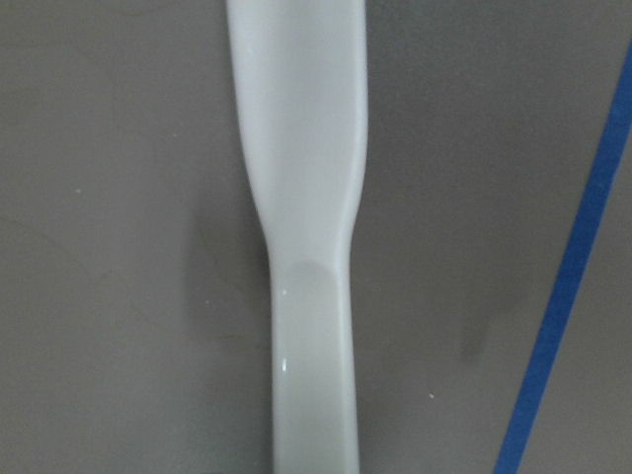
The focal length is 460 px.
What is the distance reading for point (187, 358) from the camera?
202 mm

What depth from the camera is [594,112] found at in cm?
17.9

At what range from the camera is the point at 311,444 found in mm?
187

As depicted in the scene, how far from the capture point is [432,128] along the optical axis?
0.597 ft

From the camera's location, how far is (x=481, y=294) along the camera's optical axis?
0.191 m

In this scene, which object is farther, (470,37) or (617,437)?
(617,437)

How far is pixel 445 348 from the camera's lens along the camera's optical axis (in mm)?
196

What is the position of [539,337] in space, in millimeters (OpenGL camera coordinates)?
(94, -43, -193)

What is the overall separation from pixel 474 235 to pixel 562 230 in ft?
0.116

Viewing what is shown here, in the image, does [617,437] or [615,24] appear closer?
[615,24]

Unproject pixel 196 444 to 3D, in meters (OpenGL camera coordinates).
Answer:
(-0.055, -0.095, -0.208)

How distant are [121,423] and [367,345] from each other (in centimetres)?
11.8

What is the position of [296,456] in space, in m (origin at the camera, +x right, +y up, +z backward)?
(-0.008, -0.091, -0.188)

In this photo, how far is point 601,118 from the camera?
179 millimetres

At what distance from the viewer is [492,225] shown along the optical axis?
0.187 metres

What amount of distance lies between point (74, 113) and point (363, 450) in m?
0.191

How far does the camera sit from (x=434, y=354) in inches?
7.73

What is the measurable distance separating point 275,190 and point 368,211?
1.56 inches

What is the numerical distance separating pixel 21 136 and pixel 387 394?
0.624ft

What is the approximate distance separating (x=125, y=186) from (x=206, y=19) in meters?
0.075
